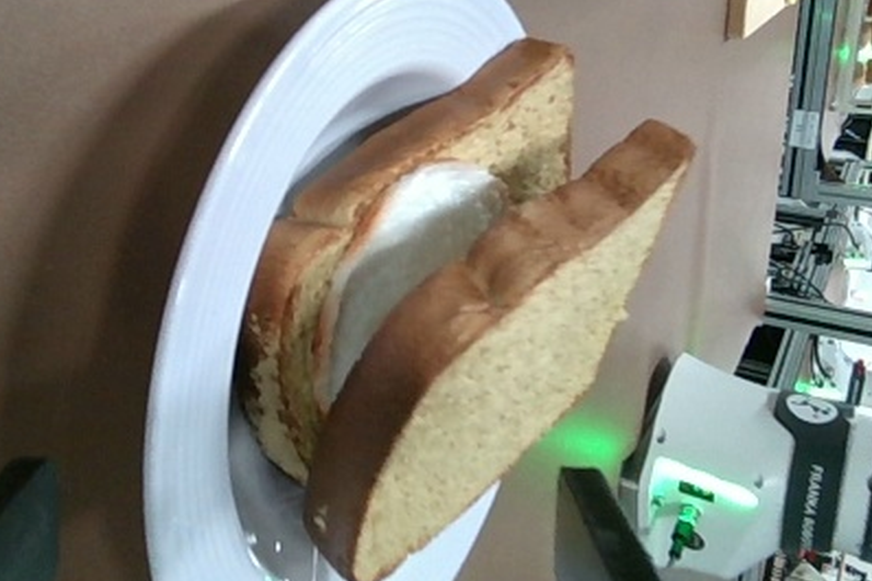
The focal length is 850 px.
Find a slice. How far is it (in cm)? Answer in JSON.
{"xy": [474, 367], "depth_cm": 20.0}
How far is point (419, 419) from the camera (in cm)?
19.2
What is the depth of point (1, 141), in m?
0.167
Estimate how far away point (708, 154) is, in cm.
77.3
